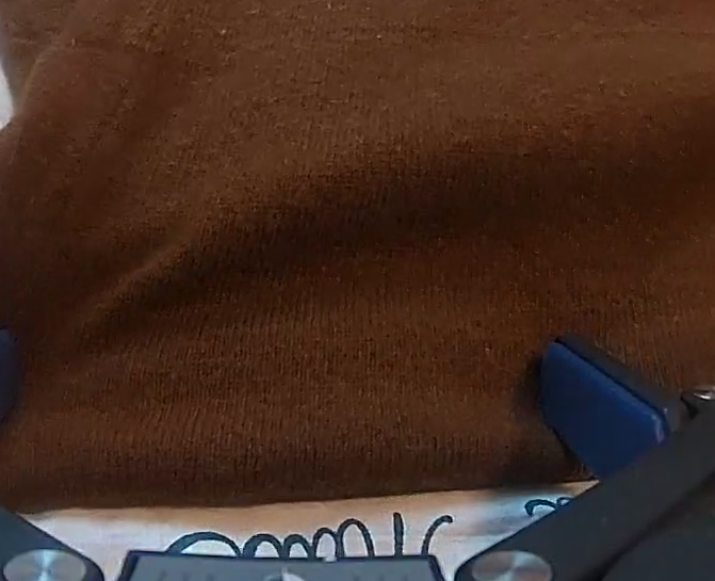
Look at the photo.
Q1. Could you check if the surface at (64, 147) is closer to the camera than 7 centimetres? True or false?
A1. false

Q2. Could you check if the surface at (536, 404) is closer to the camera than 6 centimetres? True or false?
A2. false

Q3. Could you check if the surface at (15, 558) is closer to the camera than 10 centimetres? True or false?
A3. true

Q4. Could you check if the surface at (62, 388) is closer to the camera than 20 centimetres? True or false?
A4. true

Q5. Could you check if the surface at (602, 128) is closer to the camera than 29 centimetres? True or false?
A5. true

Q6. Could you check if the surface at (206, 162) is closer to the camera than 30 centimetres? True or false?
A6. true

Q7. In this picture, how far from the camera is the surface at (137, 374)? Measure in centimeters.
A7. 14.2

